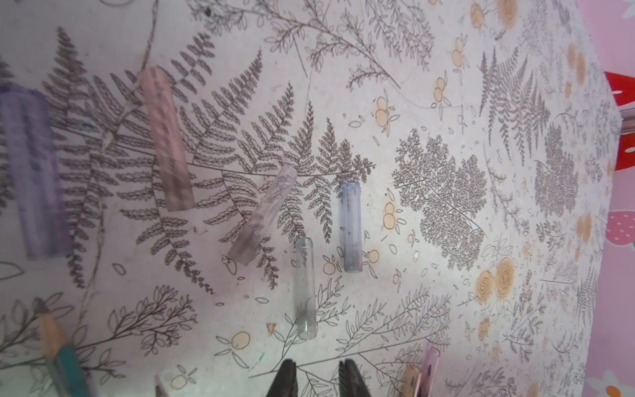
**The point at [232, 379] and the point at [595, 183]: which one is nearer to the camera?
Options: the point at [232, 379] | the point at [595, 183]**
the point at [232, 379]

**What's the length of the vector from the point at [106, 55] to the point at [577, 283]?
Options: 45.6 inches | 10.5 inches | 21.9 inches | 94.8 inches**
21.9 inches

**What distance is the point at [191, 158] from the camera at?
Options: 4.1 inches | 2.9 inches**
4.1 inches

